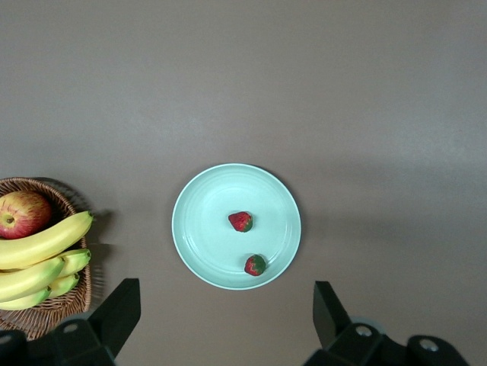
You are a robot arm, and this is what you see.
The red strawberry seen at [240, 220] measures 0.031 metres across.
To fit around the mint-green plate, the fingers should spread 0.198 metres.
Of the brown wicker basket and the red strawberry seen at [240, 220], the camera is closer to the red strawberry.
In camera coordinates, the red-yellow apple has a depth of 0.432 metres.
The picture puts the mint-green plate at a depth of 0.480 metres.
